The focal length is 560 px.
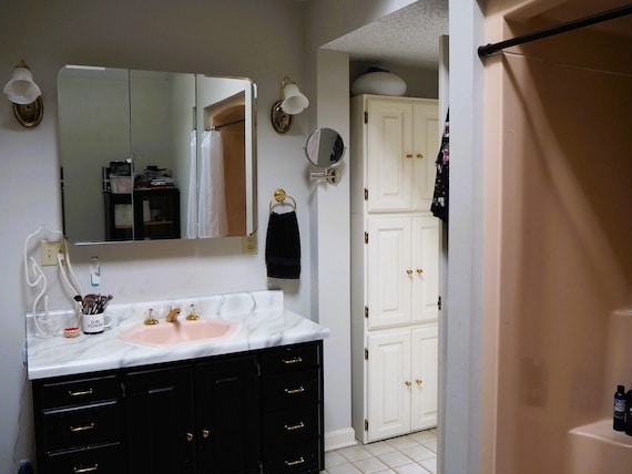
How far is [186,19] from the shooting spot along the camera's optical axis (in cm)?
279

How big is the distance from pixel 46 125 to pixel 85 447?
4.68 ft

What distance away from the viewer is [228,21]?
2.89 meters

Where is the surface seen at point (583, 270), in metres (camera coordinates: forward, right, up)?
(2.18, 1.04, -0.13)

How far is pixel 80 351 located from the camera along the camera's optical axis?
7.47 feet

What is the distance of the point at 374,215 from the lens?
316 cm

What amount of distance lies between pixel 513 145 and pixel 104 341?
1.85 meters

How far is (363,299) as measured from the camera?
10.4ft

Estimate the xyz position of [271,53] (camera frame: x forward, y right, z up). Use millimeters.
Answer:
(3005, -244, 998)

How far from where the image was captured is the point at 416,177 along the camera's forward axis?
10.8ft

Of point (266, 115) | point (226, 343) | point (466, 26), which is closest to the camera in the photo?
point (466, 26)

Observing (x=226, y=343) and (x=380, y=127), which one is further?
(x=380, y=127)

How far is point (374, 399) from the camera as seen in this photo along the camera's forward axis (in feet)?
10.6

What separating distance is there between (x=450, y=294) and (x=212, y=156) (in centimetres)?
143

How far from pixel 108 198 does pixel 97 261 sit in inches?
12.4

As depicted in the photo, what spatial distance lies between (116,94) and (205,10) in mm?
668

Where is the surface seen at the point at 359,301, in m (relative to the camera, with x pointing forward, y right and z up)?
(3.20, 0.25, -0.37)

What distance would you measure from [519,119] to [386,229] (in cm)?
139

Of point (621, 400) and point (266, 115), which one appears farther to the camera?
point (266, 115)

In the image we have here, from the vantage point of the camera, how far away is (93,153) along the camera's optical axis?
8.37 feet

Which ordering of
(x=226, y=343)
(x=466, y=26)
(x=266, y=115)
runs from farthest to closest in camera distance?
1. (x=266, y=115)
2. (x=226, y=343)
3. (x=466, y=26)

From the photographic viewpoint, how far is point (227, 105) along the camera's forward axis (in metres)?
2.82
